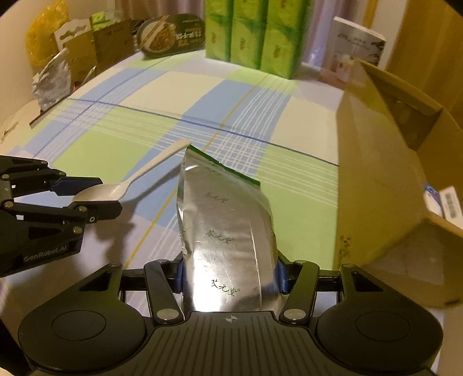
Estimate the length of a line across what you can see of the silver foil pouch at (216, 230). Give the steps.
Real size ≈ 5.3 cm
Edges: (180, 233), (272, 228)
Size in the image = √((272 - 180)² + (233 - 228)²) = 92 px
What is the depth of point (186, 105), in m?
0.345
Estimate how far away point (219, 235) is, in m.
0.115
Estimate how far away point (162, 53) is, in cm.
48.3
